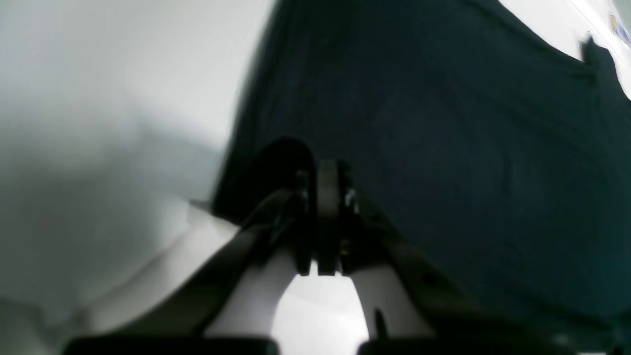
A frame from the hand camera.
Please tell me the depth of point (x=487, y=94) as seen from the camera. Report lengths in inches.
approximately 11.5 inches
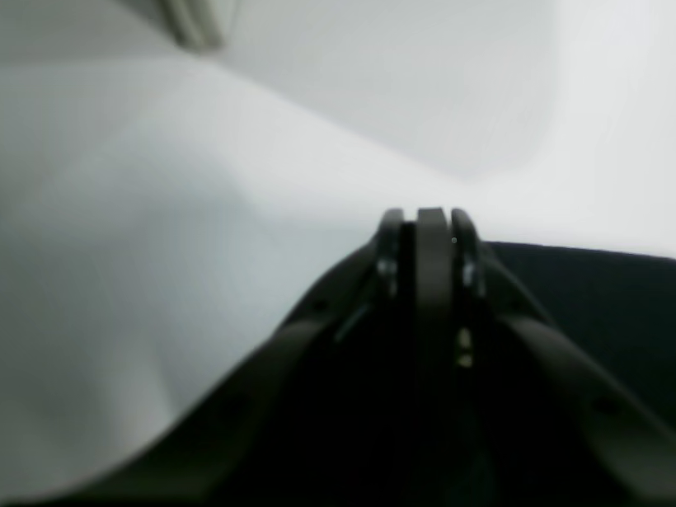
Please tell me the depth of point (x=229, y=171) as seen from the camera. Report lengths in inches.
approximately 8.4 inches
